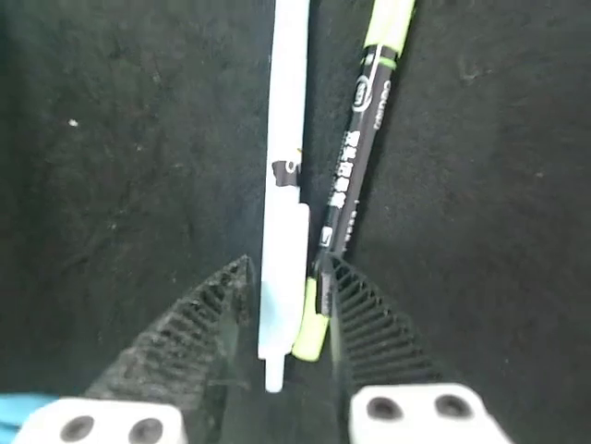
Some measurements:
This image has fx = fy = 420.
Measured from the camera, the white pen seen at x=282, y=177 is 0.13 meters away.
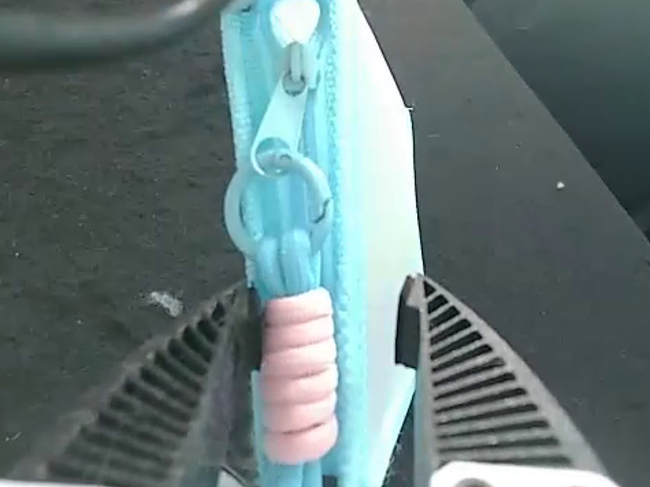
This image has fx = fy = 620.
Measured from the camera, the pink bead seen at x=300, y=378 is 0.12 meters away.
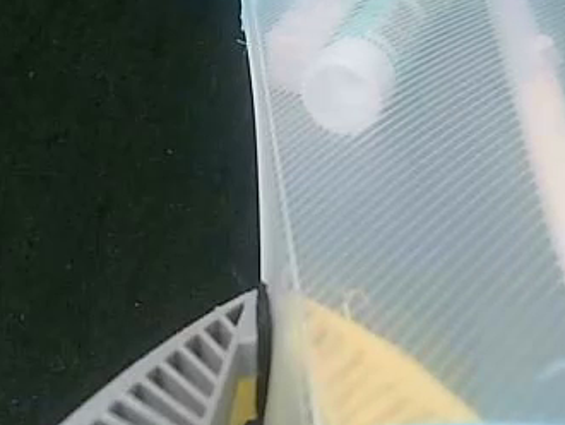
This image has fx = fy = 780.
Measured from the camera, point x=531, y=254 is 0.22 meters away.
